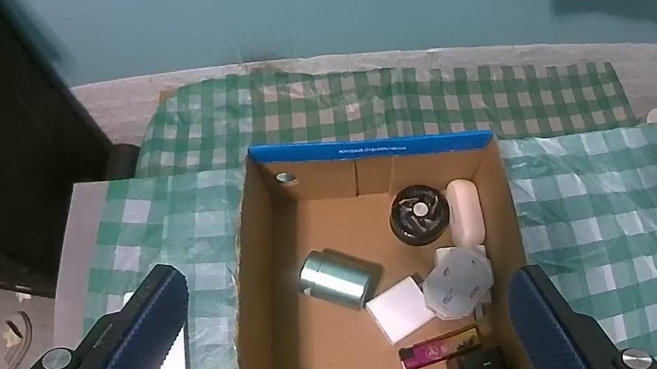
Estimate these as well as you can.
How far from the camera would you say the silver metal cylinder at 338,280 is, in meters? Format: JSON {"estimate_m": 0.387}
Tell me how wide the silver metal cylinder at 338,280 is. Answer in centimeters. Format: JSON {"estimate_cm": 4.8}
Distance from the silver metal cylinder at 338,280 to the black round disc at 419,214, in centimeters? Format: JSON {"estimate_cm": 10.8}
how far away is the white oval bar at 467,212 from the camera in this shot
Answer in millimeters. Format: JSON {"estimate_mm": 422}
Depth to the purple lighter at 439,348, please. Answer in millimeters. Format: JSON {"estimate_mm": 376}
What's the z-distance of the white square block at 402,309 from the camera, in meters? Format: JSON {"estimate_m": 0.384}
